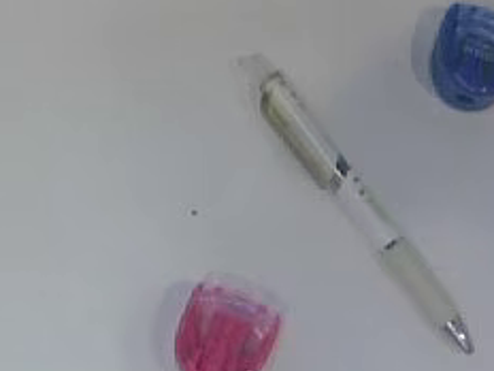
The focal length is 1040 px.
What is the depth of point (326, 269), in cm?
42.3
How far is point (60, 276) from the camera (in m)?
0.407
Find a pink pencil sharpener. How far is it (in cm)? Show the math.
Pixel: (226, 335)
Edges: (181, 315), (267, 358)
Size in the image = √((267 − 181)² + (358 − 315)²) = 96 px
True size ≈ 3.7 cm
Depth = focal length × true size ÷ size in the image = 1040 × 3.7 ÷ 96 = 40.1 cm
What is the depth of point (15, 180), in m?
0.409
